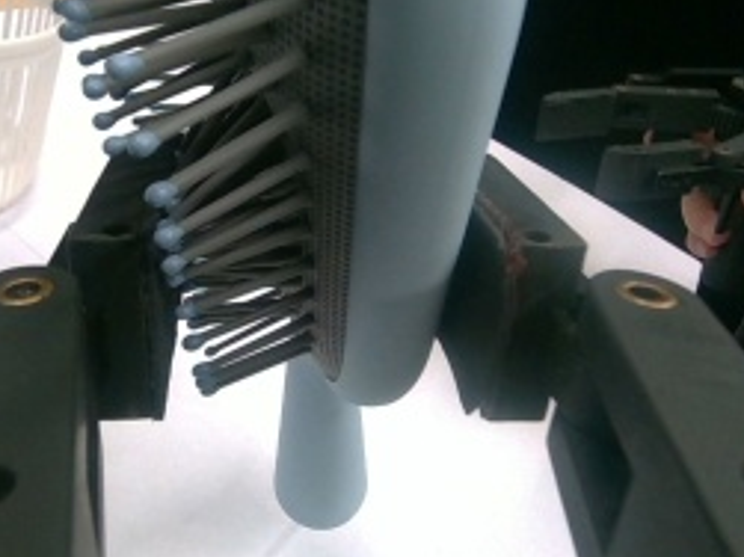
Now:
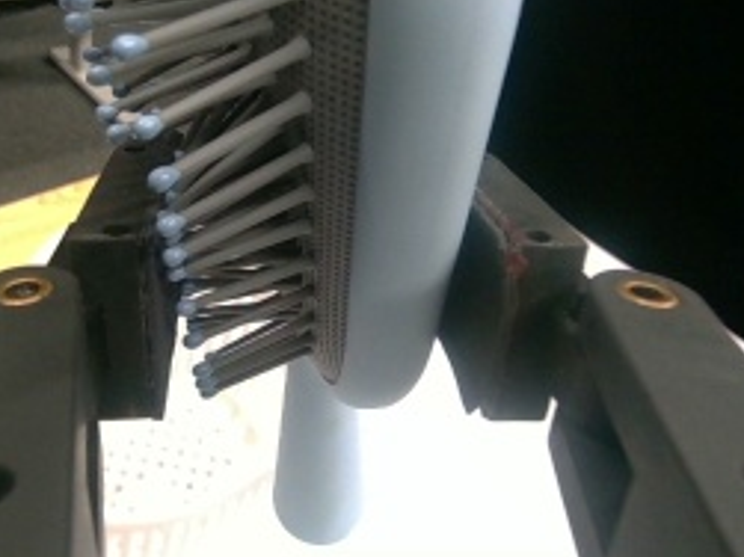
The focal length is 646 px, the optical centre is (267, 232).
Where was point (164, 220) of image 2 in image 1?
moved
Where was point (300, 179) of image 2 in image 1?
moved
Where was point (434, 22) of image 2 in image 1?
moved
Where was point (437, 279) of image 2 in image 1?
on the gripper
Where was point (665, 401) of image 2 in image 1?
on the gripper
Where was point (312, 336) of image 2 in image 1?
on the gripper
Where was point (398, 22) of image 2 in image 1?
moved
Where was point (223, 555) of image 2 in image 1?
out of view
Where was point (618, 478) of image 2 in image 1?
on the gripper
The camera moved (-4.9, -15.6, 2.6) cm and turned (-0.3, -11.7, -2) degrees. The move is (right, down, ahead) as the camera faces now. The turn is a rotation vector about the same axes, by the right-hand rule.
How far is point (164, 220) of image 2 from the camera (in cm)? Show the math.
Same point in image 1: it moved, so can't triangulate
Depth ~ 8.4 cm
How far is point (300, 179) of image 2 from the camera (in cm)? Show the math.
Same point in image 1: it moved, so can't triangulate
Depth ~ 8.6 cm
